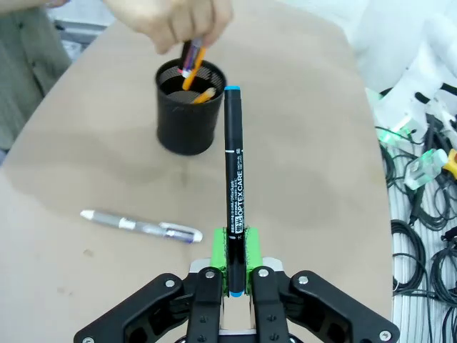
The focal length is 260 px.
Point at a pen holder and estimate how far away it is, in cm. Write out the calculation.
Pixel: (186, 124)
Endpoints: (158, 107), (219, 107)
Span in the image = 219 - 158 = 61 px
Real span: about 7.0 cm
Depth = focal length * real span / span in the image = 260 * 7.0 / 61 = 29.8 cm
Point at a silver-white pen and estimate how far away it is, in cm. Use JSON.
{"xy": [189, 235], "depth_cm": 28.3}
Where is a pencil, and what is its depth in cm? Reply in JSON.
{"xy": [210, 92], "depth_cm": 28.5}
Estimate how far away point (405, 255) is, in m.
0.487
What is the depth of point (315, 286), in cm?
9.1
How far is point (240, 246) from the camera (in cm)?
13.2
